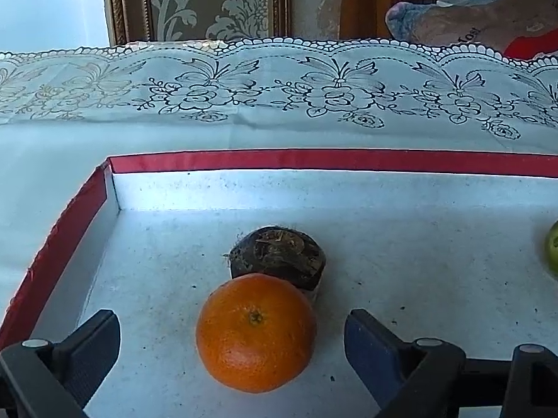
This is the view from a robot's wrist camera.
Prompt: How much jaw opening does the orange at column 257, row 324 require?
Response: Approximately 1.6 in.

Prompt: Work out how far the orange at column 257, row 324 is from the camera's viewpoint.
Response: 6.1 in or so.

